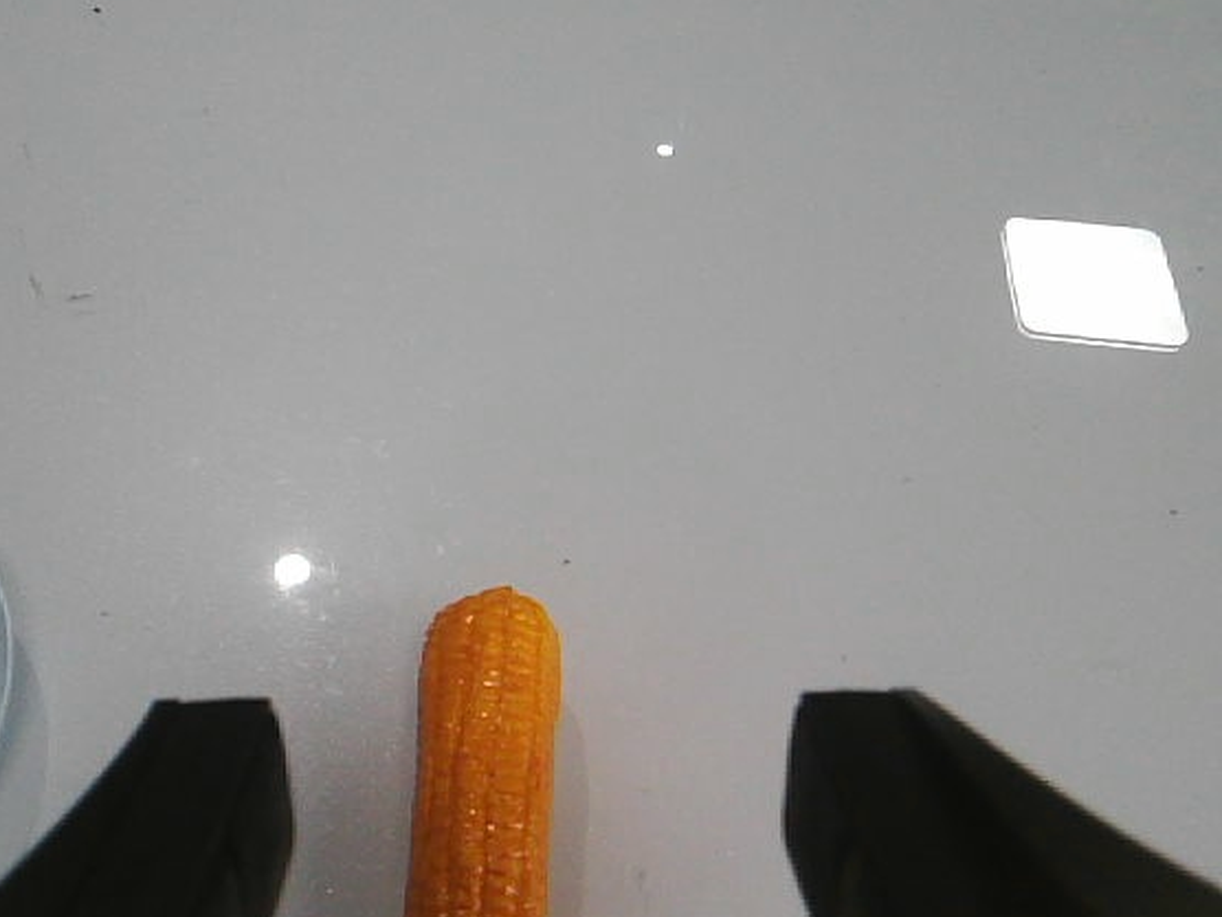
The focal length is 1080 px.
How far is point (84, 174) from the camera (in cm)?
51.3
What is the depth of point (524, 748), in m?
0.310
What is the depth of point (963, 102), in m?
0.554
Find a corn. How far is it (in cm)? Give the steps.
Pixel: (478, 889)
Edge pixels: (414, 809), (550, 817)
Size in the image = sqrt((550 - 414)^2 + (817 - 809)^2) = 136 px
Real size: about 3.9 cm
Depth = focal length * real size / size in the image = 1080 * 3.9 / 136 = 31.0 cm
